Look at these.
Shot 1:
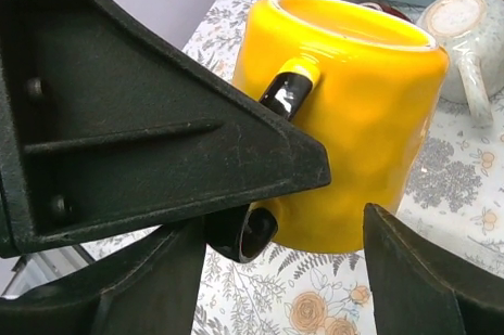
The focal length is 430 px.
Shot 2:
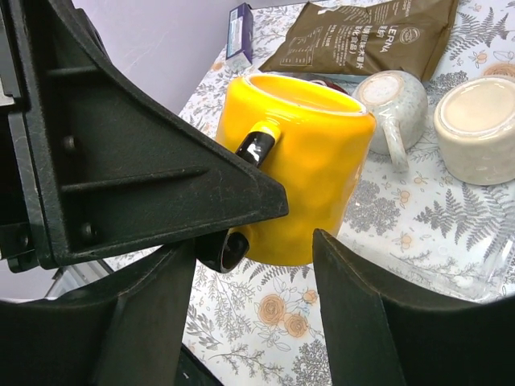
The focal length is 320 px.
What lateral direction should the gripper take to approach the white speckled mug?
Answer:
Right.
